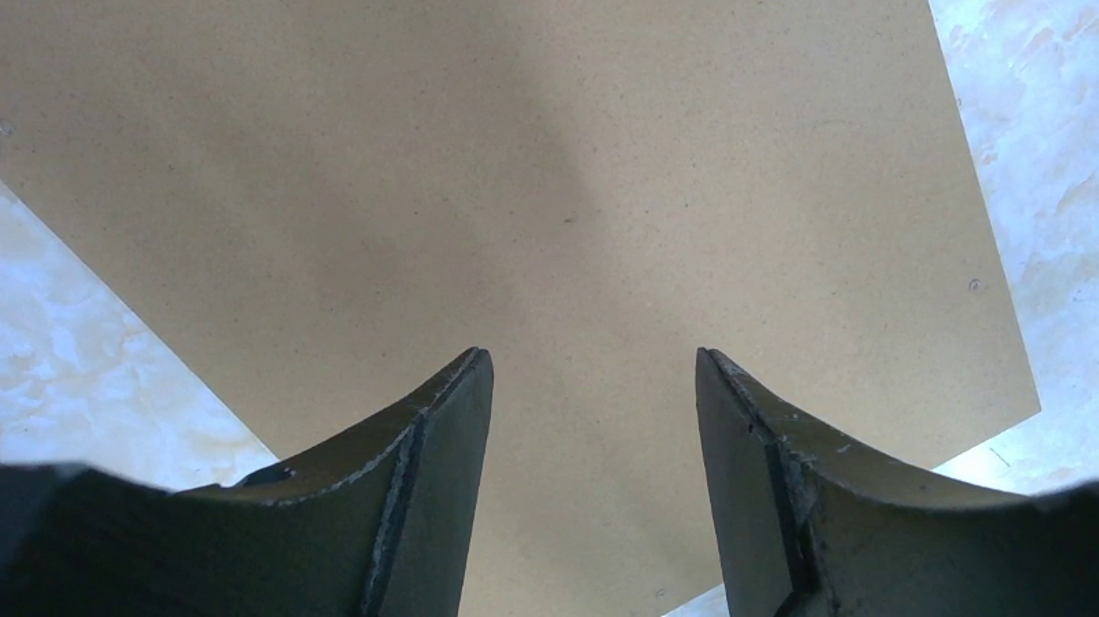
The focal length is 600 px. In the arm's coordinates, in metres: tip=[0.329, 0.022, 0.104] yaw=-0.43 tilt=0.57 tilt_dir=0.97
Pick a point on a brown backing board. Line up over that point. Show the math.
Brown backing board: at (585, 164)
Going straight down, the gripper lands at: (569, 268)
Offset right in the picture: about 0.006 m
Offset up in the picture: about 0.040 m
Picture right, in the arm's axes = (cos(yaw), sin(yaw)) = (cos(-0.43), sin(-0.43)) = (0.909, -0.417)
Picture up, in the arm's axes = (-sin(yaw), cos(yaw)) = (0.417, 0.909)
Move = offset right * picture right + offset up * picture up = 0.006 * (0.909, -0.417) + 0.040 * (0.417, 0.909) = (0.022, 0.034) m
New position = tip + move = (0.329, 0.022) + (0.022, 0.034) = (0.351, 0.056) m
Length of the move = sqrt(0.022^2 + 0.034^2) = 0.040 m
Lined up before the move (within 0.02 m)? 0.040 >= 0.02, so no
